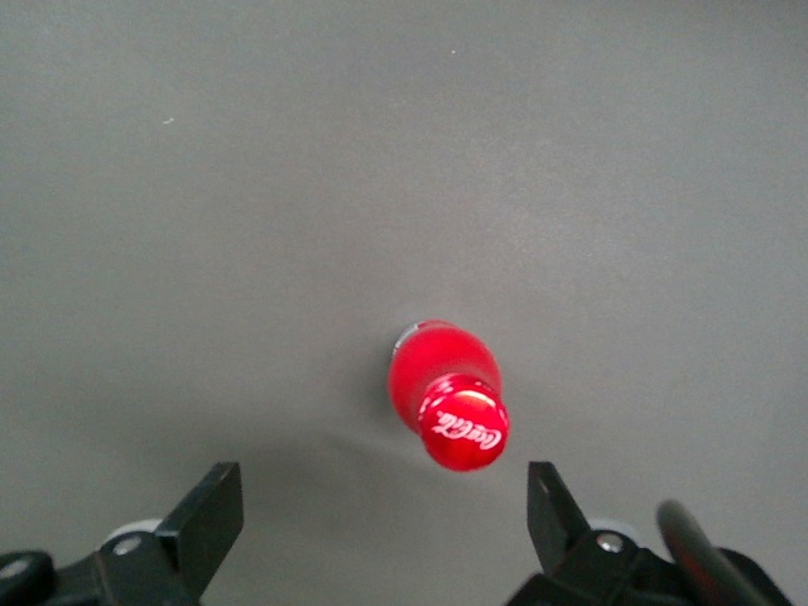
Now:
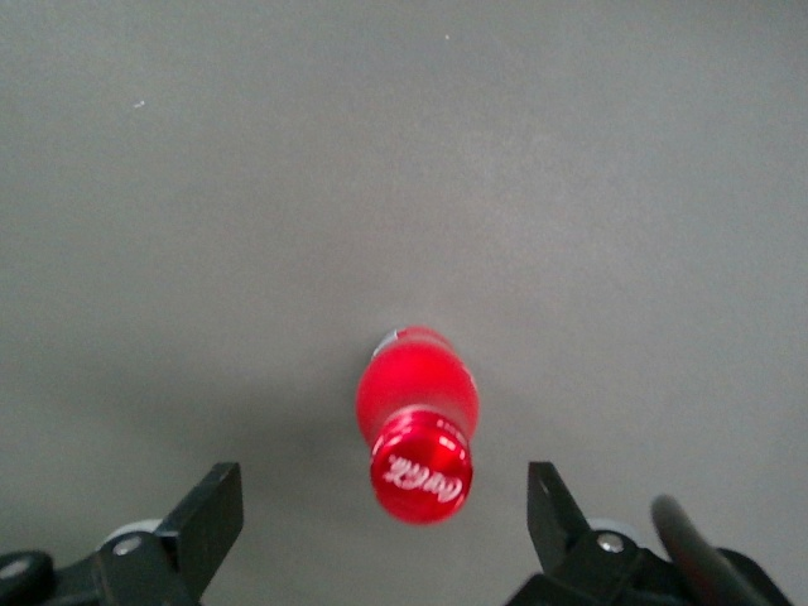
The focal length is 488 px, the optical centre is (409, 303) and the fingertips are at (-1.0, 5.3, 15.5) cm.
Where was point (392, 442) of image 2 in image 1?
[436, 403]
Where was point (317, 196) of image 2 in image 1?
[336, 201]
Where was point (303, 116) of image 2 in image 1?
[322, 128]
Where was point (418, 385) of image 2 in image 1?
[451, 357]
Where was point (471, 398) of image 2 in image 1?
[496, 373]
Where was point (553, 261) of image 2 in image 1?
[559, 256]
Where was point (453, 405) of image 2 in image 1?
[485, 373]
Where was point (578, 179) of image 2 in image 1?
[579, 179]
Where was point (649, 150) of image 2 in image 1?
[644, 151]
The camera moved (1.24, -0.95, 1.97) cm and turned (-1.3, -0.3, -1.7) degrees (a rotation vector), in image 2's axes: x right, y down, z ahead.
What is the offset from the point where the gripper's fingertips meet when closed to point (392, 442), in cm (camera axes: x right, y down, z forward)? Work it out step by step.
Same point in image 1: (436, 403)
Lens distortion: small
Without the rotation = (436, 403) rotated by (1.3, 0.3, 1.7) degrees = (436, 392)
Disparity in y = 392 − 442 = -50 px
Pixels from centre = 392 − 303 = 89 px
Depth = (focal length × move down − pixels from centre × move ahead) / disparity = (488 × (-0.95) − 89 × 1.97) / (-50) = (-463.6 − 175.33) / (-50) = -638.93 / (-50) = 12.8 cm
Right of the camera = (x − centre x) × depth / focal length = (392 − 409) × 12.8 / 488 = -0.4 cm
Down from the camera = (y − centre y) × depth / focal length = (442 − 303) × 12.8 / 488 = 3.6 cm
Offset = (right, down, depth) − fingertips = (-0.4, 3.6, 12.8) − (-1.0, 5.3, 15.5) = (0.6, -1.7, -2.7) cm
Would closing now pinch that exact spot? no
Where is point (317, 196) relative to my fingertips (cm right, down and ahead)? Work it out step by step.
Same point in image 1: (336, 201)
Lens distortion: small
Without the rotation = (336, 201) rotated by (1.3, 0.3, 1.7) degrees = (341, 187)
Disparity in x = 341 − 317 = 24 px
Pixels from centre = 341 − 409 = -68 px
Depth = (focal length × move right − pixels from centre × move ahead) / disparity = (488 × 1.24 − (-68) × 1.97) / 24 = (605.12 − (-133.96)) / 24 = 739.08 / 24 = 30.8 cm
Right of the camera = (x − centre x) × depth / focal length = (317 − 409) × 30.8 / 488 = -5.8 cm
Down from the camera = (y − centre y) × depth / focal length = (196 − 303) × 30.8 / 488 = -6.8 cm
Offset = (right, down, depth) − fingertips = (-5.8, -6.8, 30.8) − (-1.0, 5.3, 15.5) = (-4.8, -12.1, 15.3) cm
Would closing now pinch that exact spot? no
